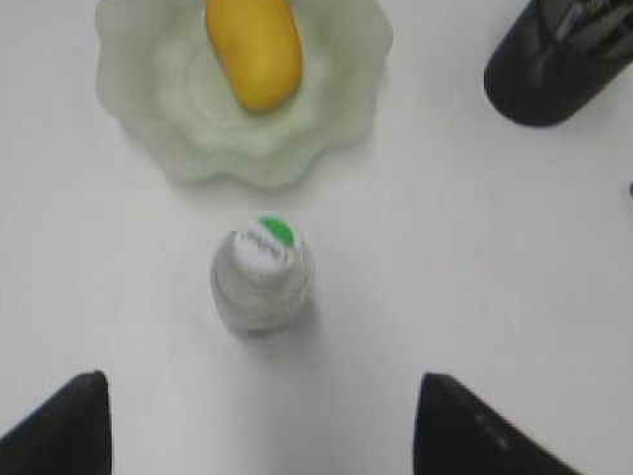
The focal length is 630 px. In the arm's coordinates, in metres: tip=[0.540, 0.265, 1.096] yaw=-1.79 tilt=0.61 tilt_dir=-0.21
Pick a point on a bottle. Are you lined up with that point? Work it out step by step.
Bottle: pixel (263, 262)
Spot straight below the gripper: (256, 408)
Offset right in the picture: about 0.003 m
Offset up in the picture: about 0.066 m
Picture right, in the arm's axes = (cos(yaw), sin(yaw)) = (cos(-1.79), sin(-1.79)) = (-0.217, -0.976)
Picture up, in the arm's axes = (-sin(yaw), cos(yaw)) = (0.976, -0.217)
Move = offset right * picture right + offset up * picture up = 0.003 * (-0.217, -0.976) + 0.066 * (0.976, -0.217) = (0.064, -0.017) m
Target = tip + move = (0.540, 0.265) + (0.064, -0.017) = (0.604, 0.248) m
Length of the move = sqrt(0.064^2 + (-0.017)^2) = 0.066 m
Lined up (within 0.02 m)? 0.066 >= 0.02, so no
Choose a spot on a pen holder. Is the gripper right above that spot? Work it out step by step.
Pen holder: pixel (543, 73)
Spot straight below the gripper: (256, 408)
Offset right in the picture: about 0.190 m
Offset up in the picture: about 0.219 m
Picture right, in the arm's axes = (cos(yaw), sin(yaw)) = (cos(-1.79), sin(-1.79)) = (-0.217, -0.976)
Picture up, in the arm's axes = (-sin(yaw), cos(yaw)) = (0.976, -0.217)
Move = offset right * picture right + offset up * picture up = 0.190 * (-0.217, -0.976) + 0.219 * (0.976, -0.217) = (0.173, -0.233) m
Target = tip + move = (0.540, 0.265) + (0.173, -0.233) = (0.713, 0.032) m
Length of the move = sqrt(0.173^2 + (-0.233)^2) = 0.290 m
Lined up (within 0.02 m)? 0.290 >= 0.02, so no
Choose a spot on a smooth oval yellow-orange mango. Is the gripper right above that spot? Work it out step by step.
Smooth oval yellow-orange mango: pixel (249, 14)
Spot straight below the gripper: (256, 408)
Offset right in the picture: about -0.005 m
Offset up in the picture: about 0.268 m
Picture right, in the arm's axes = (cos(yaw), sin(yaw)) = (cos(-1.79), sin(-1.79)) = (-0.217, -0.976)
Picture up, in the arm's axes = (-sin(yaw), cos(yaw)) = (0.976, -0.217)
Move = offset right * picture right + offset up * picture up = -0.005 * (-0.217, -0.976) + 0.268 * (0.976, -0.217) = (0.263, -0.053) m
Target = tip + move = (0.540, 0.265) + (0.263, -0.053) = (0.803, 0.212) m
Length of the move = sqrt(0.263^2 + (-0.053)^2) = 0.268 m
Lined up (within 0.02 m)? 0.268 >= 0.02, so no
